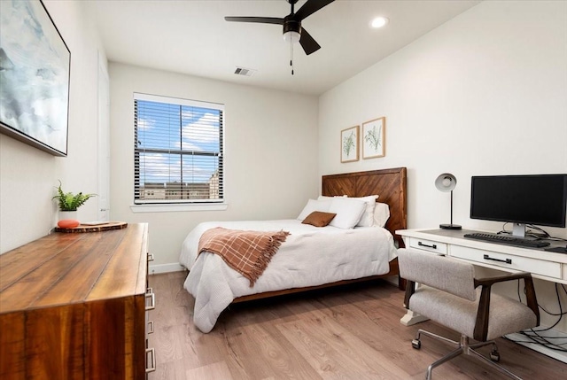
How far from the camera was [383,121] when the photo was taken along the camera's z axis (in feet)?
12.1

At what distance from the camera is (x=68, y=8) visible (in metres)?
1.93

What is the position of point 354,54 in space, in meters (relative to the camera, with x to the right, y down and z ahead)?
(0.91, -1.72, 3.56)

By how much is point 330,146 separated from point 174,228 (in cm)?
279

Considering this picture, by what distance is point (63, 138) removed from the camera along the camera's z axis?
1708mm

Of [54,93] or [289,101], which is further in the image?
[289,101]

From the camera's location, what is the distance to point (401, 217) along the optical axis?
3.33 metres

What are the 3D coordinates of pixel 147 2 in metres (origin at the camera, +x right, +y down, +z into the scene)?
(-1.24, -1.71, 2.55)

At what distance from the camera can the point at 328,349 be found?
2049 millimetres

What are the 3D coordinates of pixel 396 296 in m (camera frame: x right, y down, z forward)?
(1.26, 1.19, 3.13)

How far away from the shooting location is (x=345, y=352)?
6.61ft

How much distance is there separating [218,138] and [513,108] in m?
3.61

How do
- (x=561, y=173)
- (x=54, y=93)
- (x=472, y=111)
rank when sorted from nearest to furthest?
(x=54, y=93)
(x=561, y=173)
(x=472, y=111)

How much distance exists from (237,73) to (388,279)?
3525 millimetres

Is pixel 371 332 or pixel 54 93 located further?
pixel 371 332

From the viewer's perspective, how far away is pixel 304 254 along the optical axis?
2.79 m

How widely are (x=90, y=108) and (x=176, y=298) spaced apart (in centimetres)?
207

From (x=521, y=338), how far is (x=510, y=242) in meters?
0.94

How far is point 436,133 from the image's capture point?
3043 mm

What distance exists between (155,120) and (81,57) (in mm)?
1785

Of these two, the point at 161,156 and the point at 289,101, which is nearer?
the point at 161,156

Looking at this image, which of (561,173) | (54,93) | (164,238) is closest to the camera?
(54,93)

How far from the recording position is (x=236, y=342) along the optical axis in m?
2.15
